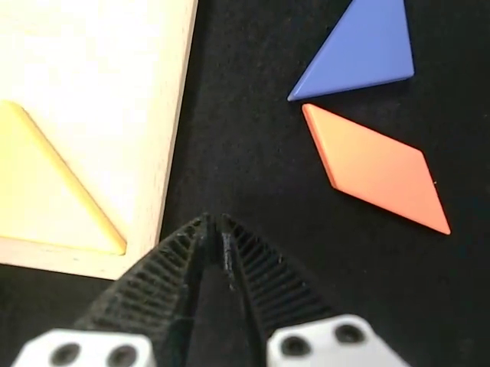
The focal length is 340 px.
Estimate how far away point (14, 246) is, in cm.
13.6
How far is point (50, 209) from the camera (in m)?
0.134
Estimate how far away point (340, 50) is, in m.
0.132
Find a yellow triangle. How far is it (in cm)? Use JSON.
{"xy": [47, 206], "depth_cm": 13.4}
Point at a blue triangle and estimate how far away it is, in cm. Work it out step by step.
Location: (366, 51)
Opposite edges: (340, 19), (352, 89)
Span in pixels = sqrt((352 - 340)**2 + (89 - 19)**2) = 71 px
True span ~ 2.6 cm
Depth = focal length * true span / span in pixels = 340 * 2.6 / 71 = 12.5 cm
